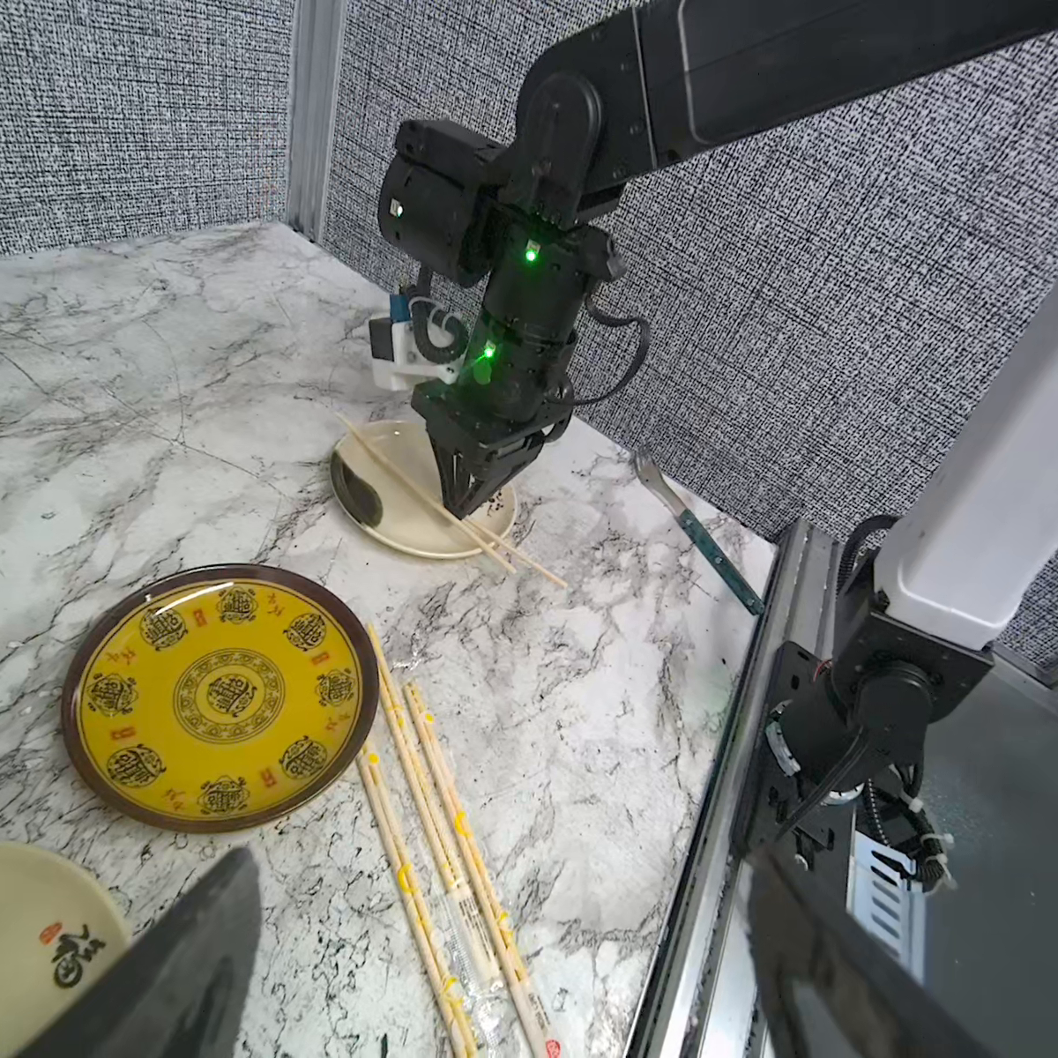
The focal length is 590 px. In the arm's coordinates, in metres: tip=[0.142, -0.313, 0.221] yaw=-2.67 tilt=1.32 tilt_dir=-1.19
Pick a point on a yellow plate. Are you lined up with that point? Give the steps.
Yellow plate: pixel (219, 692)
Where the gripper would land, going straight down: below the image
Error right in the image ≈ -0.083 m
Error up in the image ≈ 0.142 m
Image right, in the arm's axes = (cos(yaw), sin(yaw)) = (cos(-2.67), sin(-2.67)) = (-0.891, -0.454)
Image up, in the arm's axes = (-sin(yaw), cos(yaw)) = (0.454, -0.891)
Move = error right × image right + error up × image up = -0.083 × (-0.891, -0.454) + 0.142 × (0.454, -0.891) = (0.138, -0.089) m
Target = tip + move = (0.142, -0.313) + (0.138, -0.089) = (0.280, -0.402) m
Length of the move = √(0.138² + (-0.089)²) = 0.164 m
Lined up (within 0.02 m)? 0.164 ≥ 0.02, so no
